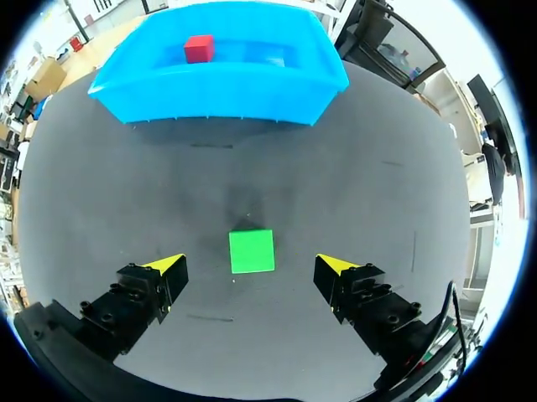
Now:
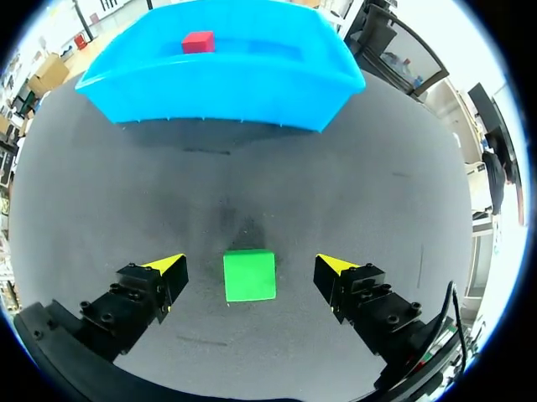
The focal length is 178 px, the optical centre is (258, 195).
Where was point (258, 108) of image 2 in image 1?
[256, 107]
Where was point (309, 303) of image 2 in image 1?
[306, 281]
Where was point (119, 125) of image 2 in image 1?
[129, 124]
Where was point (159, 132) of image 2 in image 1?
[168, 131]
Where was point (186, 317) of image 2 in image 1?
[196, 296]
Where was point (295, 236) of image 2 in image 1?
[291, 219]
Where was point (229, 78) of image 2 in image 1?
[229, 82]
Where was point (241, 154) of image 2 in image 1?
[242, 148]
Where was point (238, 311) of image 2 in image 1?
[242, 287]
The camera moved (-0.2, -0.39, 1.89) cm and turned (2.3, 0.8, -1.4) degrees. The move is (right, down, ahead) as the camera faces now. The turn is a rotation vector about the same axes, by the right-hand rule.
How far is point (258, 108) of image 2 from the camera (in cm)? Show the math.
Match in image 1: (256, 107)
Lens distortion: too large to triangulate
Depth by eye ≈ 12.6 cm
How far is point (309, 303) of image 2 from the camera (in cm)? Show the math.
Match in image 1: (306, 281)
Lens distortion: too large to triangulate
Depth by eye ≈ 11.8 cm
